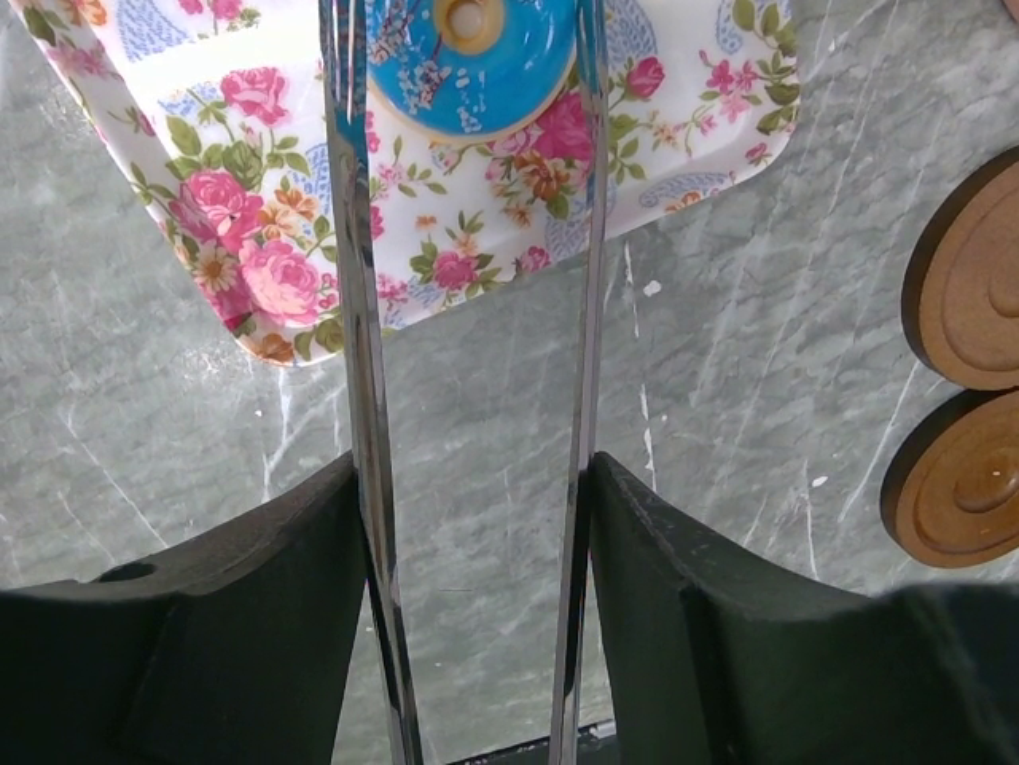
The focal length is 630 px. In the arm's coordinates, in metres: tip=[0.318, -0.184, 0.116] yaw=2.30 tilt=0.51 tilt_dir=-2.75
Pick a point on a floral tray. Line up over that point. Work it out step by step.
Floral tray: at (199, 91)
Spot straight below the gripper: (446, 329)
Gap right in the picture: about -0.076 m
Gap up in the picture: about 0.083 m
Picture right, in the arm's axes = (cos(yaw), sin(yaw)) = (cos(2.30), sin(2.30)) = (-0.666, 0.746)
Picture up, in the arm's axes = (-sin(yaw), cos(yaw)) = (-0.746, -0.666)
Move = gap right * picture right + gap up * picture up = -0.076 * (-0.666, 0.746) + 0.083 * (-0.746, -0.666) = (-0.011, -0.112) m
Target = tip + move = (0.318, -0.184) + (-0.011, -0.112) = (0.307, -0.296) m
Distance to move = sqrt((-0.011)^2 + (-0.112)^2) = 0.113 m
Lined up before moving (within 0.02 m)? 0.113 >= 0.02, so no
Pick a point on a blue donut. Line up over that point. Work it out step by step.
Blue donut: at (468, 70)
Spot straight below the gripper: (446, 329)
Gap right in the picture: about 0.005 m
Gap up in the picture: about 0.088 m
Picture right, in the arm's axes = (cos(yaw), sin(yaw)) = (cos(2.30), sin(2.30)) = (-0.666, 0.746)
Picture up, in the arm's axes = (-sin(yaw), cos(yaw)) = (-0.746, -0.666)
Move = gap right * picture right + gap up * picture up = 0.005 * (-0.666, 0.746) + 0.088 * (-0.746, -0.666) = (-0.069, -0.055) m
Target = tip + move = (0.318, -0.184) + (-0.069, -0.055) = (0.249, -0.239) m
Distance to move = sqrt((-0.069)^2 + (-0.055)^2) = 0.088 m
Lined up before moving (within 0.02 m)? 0.088 >= 0.02, so no
